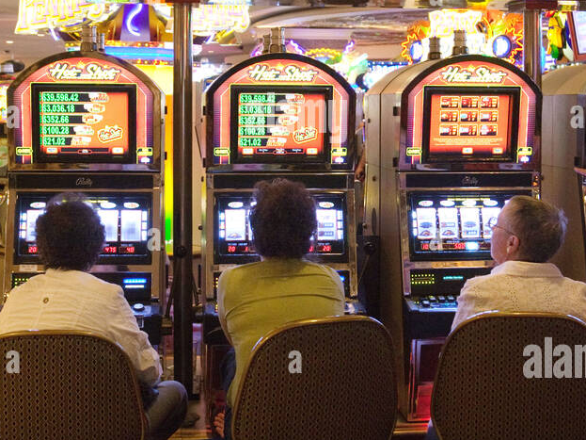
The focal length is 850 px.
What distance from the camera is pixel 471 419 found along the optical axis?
241cm

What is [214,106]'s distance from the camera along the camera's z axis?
3858 mm

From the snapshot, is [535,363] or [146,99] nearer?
[535,363]

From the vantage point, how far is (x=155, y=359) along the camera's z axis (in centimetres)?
273

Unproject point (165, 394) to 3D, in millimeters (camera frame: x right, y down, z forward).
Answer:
(-414, 560, 2806)

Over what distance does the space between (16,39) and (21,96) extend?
22466mm

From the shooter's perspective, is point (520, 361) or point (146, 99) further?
point (146, 99)

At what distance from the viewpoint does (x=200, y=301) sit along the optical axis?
12.9 feet

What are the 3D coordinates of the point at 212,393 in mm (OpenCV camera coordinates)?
(-349, 744, 3744)

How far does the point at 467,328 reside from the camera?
237 centimetres

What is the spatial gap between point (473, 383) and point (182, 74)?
80.2 inches

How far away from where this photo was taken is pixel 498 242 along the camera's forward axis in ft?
9.55

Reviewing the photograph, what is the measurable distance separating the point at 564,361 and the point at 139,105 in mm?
2268

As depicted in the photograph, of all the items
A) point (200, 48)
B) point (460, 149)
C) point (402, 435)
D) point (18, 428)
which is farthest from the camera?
point (200, 48)

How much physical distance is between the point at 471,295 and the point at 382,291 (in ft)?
4.97

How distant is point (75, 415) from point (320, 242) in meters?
1.84

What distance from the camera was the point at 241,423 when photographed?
7.56 feet

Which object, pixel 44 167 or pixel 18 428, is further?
pixel 44 167

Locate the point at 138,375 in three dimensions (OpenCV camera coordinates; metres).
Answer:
(-0.48, 0.48, 2.69)

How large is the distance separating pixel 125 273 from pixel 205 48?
27.6ft

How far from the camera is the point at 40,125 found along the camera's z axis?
3848 millimetres

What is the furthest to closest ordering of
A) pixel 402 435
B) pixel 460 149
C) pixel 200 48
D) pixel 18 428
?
pixel 200 48, pixel 460 149, pixel 402 435, pixel 18 428

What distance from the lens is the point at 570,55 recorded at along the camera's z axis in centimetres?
658
